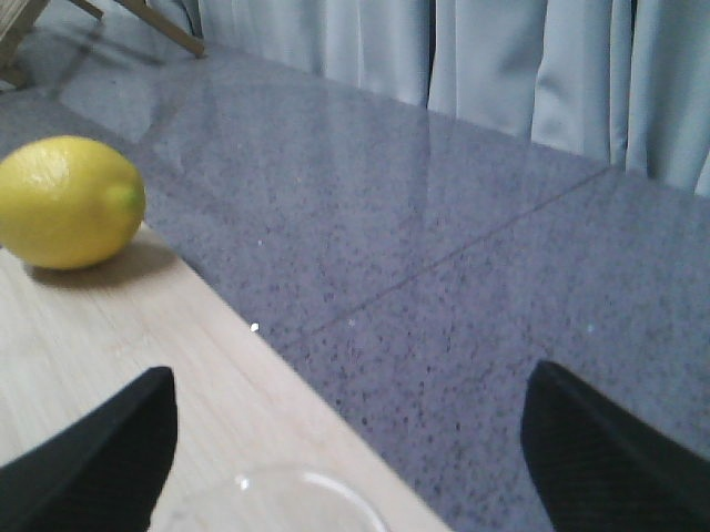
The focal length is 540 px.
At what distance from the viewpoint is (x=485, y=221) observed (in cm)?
36.6

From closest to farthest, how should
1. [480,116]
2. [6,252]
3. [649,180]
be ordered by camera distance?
1. [6,252]
2. [649,180]
3. [480,116]

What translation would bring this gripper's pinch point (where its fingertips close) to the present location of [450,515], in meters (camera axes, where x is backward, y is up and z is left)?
(-0.069, -0.057, -0.031)

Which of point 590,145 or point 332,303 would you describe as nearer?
point 332,303

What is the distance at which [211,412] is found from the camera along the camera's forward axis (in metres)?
0.205

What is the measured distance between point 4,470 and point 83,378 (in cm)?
15.9

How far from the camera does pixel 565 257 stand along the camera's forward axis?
324mm

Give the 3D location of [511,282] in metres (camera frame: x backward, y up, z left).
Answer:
(-0.304, -0.016, -0.085)

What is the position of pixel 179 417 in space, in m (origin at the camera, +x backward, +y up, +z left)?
(-0.204, -0.061, 0.067)

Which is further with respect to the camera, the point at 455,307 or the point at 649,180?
the point at 649,180

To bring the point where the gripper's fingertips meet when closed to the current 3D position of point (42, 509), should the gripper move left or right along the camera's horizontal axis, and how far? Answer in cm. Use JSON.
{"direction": "left", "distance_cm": 3.9}

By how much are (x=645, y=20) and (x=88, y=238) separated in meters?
0.371

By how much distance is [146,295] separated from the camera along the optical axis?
0.263m

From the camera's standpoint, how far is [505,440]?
0.700ft

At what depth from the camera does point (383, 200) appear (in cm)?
39.4

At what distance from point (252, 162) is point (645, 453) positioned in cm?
41.4

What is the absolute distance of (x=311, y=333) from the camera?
26.9cm

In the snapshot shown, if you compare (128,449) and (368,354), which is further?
(368,354)

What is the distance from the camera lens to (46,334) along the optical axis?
24.1 centimetres

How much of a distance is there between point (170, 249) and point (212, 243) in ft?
0.146

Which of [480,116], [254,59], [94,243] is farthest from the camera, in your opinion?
[254,59]

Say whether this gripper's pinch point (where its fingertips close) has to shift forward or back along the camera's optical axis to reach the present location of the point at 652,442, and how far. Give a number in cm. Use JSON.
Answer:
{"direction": "back", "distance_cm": 3.3}

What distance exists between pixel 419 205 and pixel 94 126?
35.4cm

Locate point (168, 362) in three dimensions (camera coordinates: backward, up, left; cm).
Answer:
(-22.6, -4.5, 7.9)

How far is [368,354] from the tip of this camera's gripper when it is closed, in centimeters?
13.9

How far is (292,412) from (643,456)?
143 mm

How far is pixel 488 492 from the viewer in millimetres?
194
